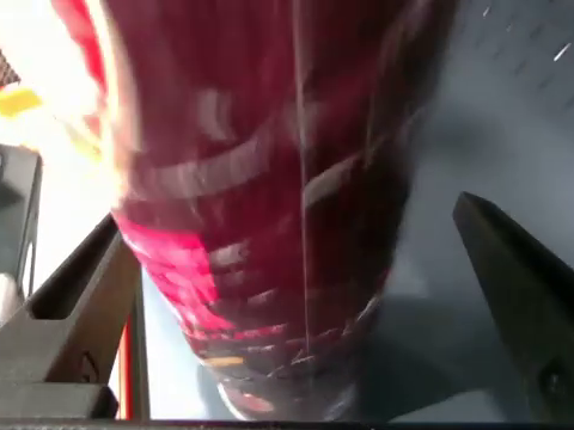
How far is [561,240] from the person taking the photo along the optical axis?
0.733 feet

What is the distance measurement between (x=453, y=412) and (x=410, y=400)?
1.8cm

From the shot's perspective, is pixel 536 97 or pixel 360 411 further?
pixel 536 97

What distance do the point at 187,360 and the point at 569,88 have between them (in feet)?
0.911

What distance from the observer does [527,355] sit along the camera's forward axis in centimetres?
8.9

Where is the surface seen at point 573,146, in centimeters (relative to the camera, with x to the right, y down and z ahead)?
(18.3, -4.4, 25.1)

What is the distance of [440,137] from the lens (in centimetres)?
28.6

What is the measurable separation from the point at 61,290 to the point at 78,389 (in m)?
0.028

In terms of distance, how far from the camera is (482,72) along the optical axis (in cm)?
31.3

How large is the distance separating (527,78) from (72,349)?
316 millimetres

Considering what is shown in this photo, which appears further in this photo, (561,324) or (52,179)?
(52,179)

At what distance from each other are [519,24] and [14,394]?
0.341m

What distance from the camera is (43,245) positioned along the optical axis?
0.441 m

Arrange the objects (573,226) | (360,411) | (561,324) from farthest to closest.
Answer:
(573,226) → (360,411) → (561,324)

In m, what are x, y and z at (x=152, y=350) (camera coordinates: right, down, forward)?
(-0.065, 0.065, 0.186)

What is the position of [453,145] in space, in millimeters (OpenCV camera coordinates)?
(119, -50, 280)

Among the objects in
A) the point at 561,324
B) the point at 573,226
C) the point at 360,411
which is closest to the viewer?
the point at 561,324

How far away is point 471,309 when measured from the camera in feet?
0.654

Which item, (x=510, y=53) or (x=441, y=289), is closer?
(x=441, y=289)

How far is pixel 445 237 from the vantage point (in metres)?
0.229

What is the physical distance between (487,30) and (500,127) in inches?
3.35

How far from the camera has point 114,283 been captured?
92 millimetres

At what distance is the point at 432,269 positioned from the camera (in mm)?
215
